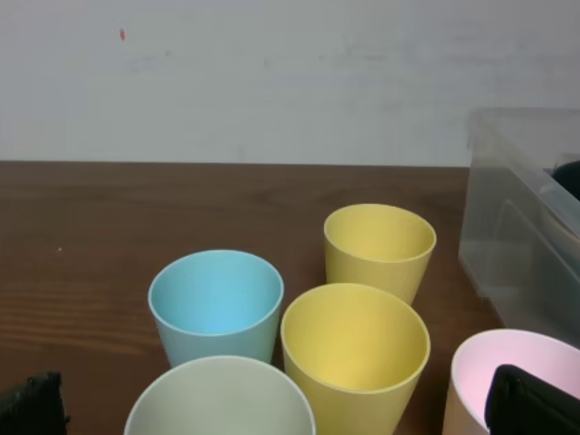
Current distance from fingertips to the pink cup? Reply in plain English.

About 7.5 inches straight-line.

Looking down from my wrist, is the container at pixel x=575, y=289 off to my left? Return a boolean.

false

Distance the end effector must still advance to come level with the container at pixel x=575, y=289? Reply in plain English.

Something like 5.3 inches.

